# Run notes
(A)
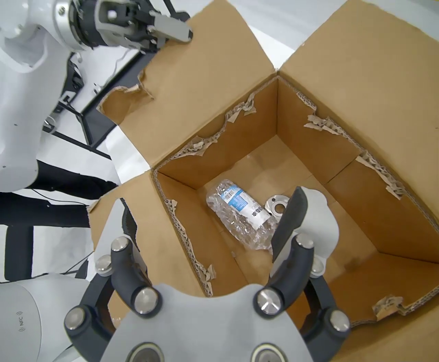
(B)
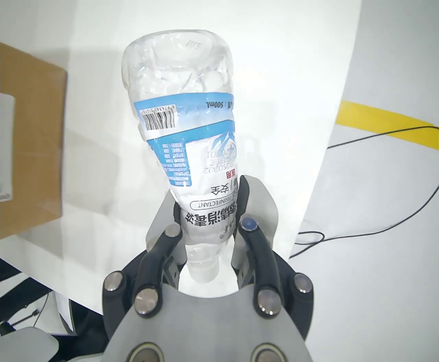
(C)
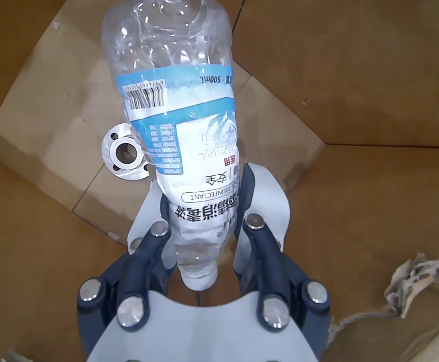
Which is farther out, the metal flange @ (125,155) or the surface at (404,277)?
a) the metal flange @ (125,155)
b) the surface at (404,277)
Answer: a) the metal flange @ (125,155)
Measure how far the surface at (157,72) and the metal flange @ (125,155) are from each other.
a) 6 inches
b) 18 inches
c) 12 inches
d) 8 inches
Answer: a) 6 inches
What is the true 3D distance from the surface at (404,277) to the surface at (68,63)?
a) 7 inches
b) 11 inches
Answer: b) 11 inches
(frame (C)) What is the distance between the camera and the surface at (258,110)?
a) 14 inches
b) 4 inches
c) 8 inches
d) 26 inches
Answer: c) 8 inches
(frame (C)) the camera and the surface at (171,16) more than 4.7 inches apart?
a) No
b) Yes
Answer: a) No
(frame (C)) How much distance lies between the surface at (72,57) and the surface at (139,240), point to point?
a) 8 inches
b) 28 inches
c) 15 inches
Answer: a) 8 inches
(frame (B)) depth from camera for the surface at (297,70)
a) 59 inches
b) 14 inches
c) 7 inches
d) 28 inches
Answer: c) 7 inches
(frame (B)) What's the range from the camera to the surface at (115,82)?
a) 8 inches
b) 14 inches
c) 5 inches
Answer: a) 8 inches
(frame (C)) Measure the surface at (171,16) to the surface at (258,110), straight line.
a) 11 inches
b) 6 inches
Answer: b) 6 inches
